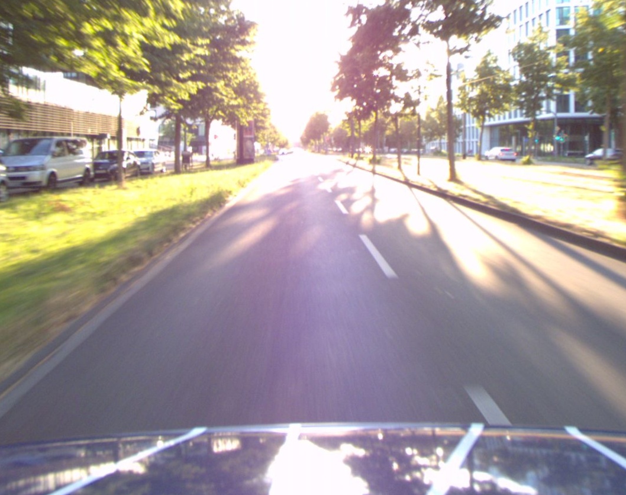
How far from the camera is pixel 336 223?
1144cm

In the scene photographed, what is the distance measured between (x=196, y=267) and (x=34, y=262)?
2265 mm

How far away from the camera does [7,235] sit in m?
9.87

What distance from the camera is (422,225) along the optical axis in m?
11.0

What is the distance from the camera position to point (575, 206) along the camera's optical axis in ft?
42.0

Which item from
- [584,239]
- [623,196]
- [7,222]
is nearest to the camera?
[584,239]

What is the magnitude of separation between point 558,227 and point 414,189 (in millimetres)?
9483

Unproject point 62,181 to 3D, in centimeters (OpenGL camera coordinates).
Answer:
(-858, 229, -1793)

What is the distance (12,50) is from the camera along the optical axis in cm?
975

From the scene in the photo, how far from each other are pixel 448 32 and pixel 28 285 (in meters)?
14.8

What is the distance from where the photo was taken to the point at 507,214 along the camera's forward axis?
1107cm

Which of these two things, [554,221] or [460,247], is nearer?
[460,247]

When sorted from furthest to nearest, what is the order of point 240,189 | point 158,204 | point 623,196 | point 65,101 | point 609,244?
point 65,101 → point 240,189 → point 158,204 → point 623,196 → point 609,244

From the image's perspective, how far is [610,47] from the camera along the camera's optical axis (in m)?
25.6

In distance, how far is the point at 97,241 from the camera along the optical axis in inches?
346

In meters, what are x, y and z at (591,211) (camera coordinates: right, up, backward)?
(6.07, 0.87, -12.04)

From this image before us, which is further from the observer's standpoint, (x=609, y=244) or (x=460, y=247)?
(x=460, y=247)

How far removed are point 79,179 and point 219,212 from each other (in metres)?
8.66

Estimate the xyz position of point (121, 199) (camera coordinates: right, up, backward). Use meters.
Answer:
(-5.73, 1.49, -15.82)

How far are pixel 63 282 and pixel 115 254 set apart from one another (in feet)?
5.25

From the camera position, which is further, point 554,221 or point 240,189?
point 240,189

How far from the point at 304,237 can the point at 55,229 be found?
5067mm

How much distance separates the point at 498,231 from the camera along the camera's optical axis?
998cm
